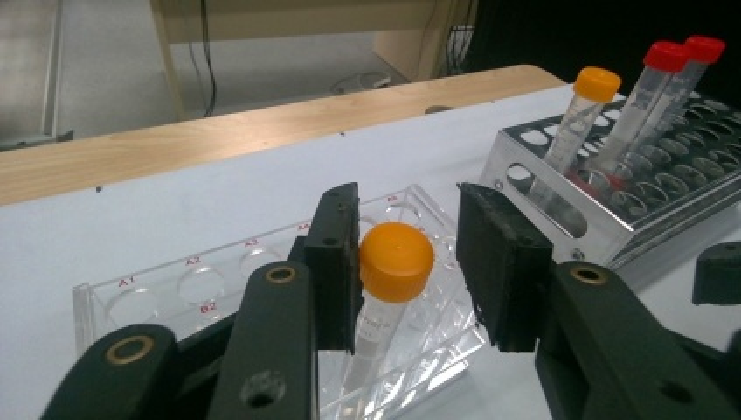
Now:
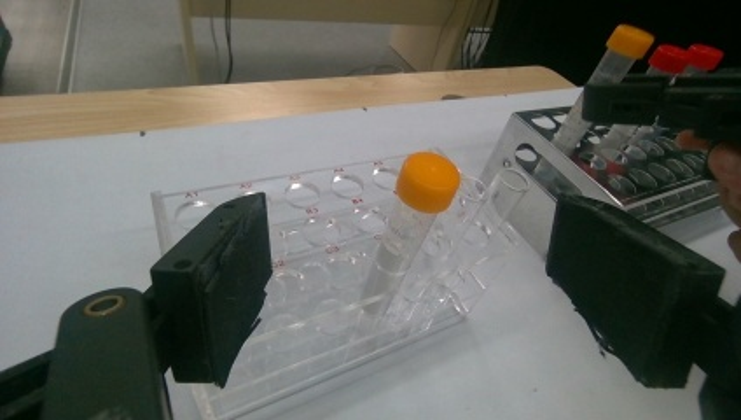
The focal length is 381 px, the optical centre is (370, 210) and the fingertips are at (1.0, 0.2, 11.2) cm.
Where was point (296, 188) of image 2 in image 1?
[253, 255]
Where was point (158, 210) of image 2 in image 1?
[80, 311]
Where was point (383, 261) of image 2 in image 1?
[358, 349]
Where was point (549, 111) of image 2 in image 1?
[539, 123]
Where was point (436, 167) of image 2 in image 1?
[403, 244]
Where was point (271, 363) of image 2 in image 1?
out of view
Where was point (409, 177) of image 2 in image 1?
[372, 264]
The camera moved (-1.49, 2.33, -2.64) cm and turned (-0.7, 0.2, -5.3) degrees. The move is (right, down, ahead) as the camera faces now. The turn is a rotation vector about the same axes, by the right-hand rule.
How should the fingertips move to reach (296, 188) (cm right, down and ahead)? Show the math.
Same point in image 1: (253, 255)
Lens distortion: small
Without the rotation = (253, 255) rotated by (0.7, -0.2, 5.3) degrees = (248, 239)
Parallax in y = 239 - 188 = 51 px
Pixels from centre = 239 - 210 = 29 px
Depth = (focal length * move down - pixels from centre * move ahead) / parallax = (381 * 2.33 - 29 * (-2.64)) / 51 = (887.73 - (-76.56)) / 51 = 964.29 / 51 = 18.9 cm
Right of the camera = (x - centre x) * depth / focal length = (296 - 370) * 18.9 / 381 = -3.7 cm
Down from the camera = (y - centre y) * depth / focal length = (188 - 210) * 18.9 / 381 = -1.1 cm
Offset = (right, down, depth) - fingertips = (-3.7, -1.1, 18.9) - (1.0, 0.2, 11.2) = (-4.7, -1.3, 7.7) cm
Between the fingers? no
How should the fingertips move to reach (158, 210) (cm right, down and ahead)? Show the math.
Same point in image 1: (80, 311)
Lens distortion: small
Without the rotation = (80, 311) rotated by (0.7, -0.2, 5.3) degrees = (71, 279)
Parallax in x = 71 - 158 = -87 px
Pixels from centre = 71 - 370 = -299 px
Depth = (focal length * move right - pixels from centre * move ahead) / parallax = (381 * (-1.49) - (-299) * (-2.64)) / (-87) = (-567.69 - 789.36) / (-87) = -1357.05 / (-87) = 15.6 cm
Right of the camera = (x - centre x) * depth / focal length = (158 - 370) * 15.6 / 381 = -8.7 cm
Down from the camera = (y - centre y) * depth / focal length = (210 - 210) * 15.6 / 381 = 0.0 cm
Offset = (right, down, depth) - fingertips = (-8.7, 0.0, 15.6) - (1.0, 0.2, 11.2) = (-9.7, -0.2, 4.4) cm
Between the fingers? no
